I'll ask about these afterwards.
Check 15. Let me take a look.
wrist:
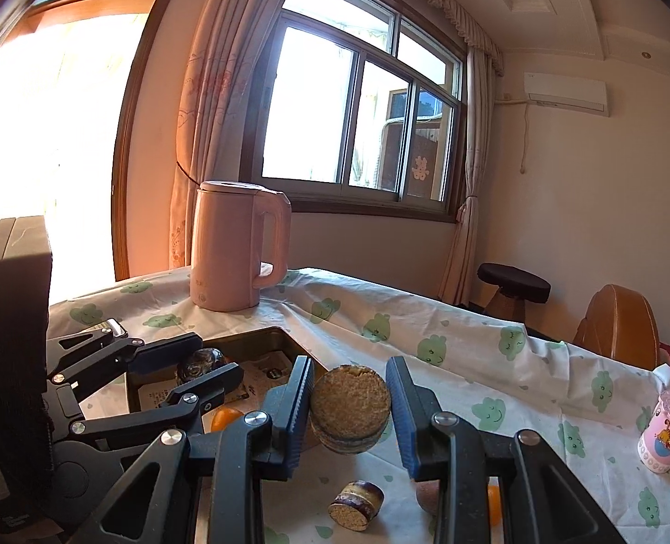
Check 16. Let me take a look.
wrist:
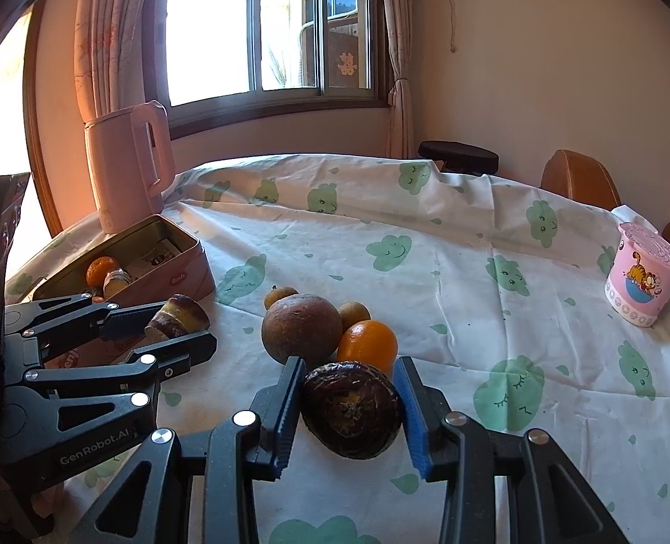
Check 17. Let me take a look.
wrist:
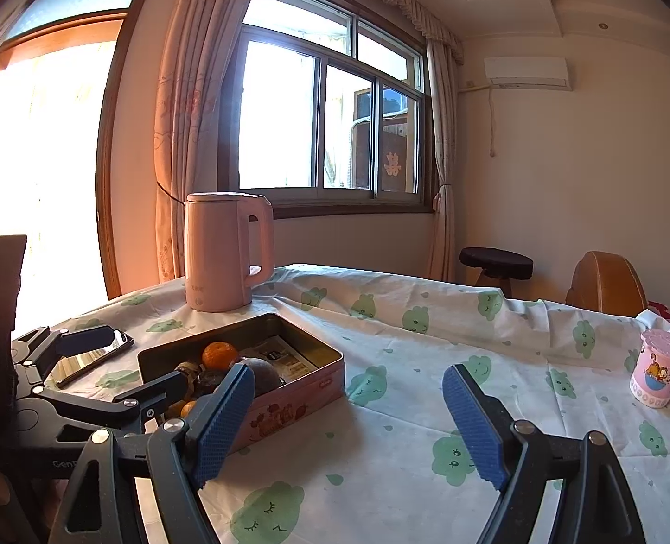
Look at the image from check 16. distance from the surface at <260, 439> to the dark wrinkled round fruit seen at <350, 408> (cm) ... 3
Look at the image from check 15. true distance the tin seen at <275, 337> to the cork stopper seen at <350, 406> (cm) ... 26
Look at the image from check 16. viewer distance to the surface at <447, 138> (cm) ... 210
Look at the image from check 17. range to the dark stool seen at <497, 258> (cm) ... 183
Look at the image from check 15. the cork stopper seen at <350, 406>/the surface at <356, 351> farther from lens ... surface at <356, 351>
